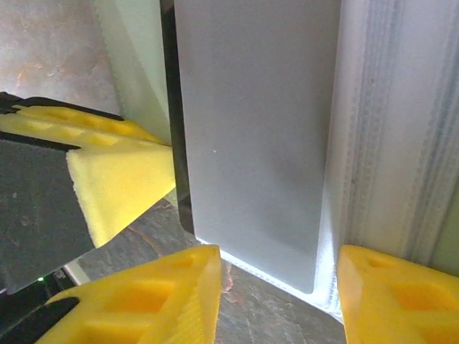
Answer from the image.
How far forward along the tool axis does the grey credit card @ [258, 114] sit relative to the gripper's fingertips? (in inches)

0.4

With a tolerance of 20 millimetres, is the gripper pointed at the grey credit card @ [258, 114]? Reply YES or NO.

NO

